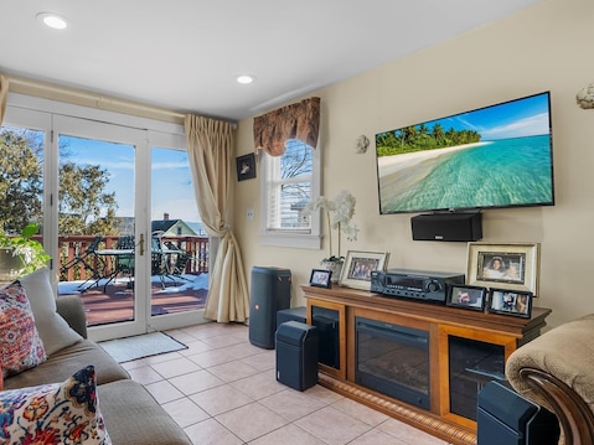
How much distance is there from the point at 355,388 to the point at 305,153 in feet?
7.03

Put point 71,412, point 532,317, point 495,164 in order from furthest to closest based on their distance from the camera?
1. point 495,164
2. point 532,317
3. point 71,412

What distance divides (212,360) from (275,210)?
1.65 metres

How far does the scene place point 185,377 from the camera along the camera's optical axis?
2669mm

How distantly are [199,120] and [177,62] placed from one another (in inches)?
48.6

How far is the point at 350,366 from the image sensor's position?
8.38 ft

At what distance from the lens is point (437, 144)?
252cm

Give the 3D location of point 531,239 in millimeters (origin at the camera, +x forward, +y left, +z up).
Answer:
(2268, -1331, -100)

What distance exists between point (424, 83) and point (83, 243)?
320cm

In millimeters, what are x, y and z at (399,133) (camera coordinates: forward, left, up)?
(2708, -718, 638)

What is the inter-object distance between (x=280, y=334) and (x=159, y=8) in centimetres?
225

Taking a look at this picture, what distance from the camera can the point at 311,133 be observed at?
11.0 ft

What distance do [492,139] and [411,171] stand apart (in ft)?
1.75

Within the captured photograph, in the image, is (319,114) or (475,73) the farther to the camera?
(319,114)

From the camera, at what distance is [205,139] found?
13.2ft

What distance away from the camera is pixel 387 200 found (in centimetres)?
279

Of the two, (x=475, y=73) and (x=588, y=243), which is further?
(x=475, y=73)

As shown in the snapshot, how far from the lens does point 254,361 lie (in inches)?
120

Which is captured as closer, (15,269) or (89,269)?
(15,269)

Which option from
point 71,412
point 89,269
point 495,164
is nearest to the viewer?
point 71,412

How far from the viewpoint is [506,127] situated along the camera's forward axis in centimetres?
221

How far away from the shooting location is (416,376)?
228 centimetres

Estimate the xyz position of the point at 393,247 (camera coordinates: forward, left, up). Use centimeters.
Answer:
(286, -71, -19)
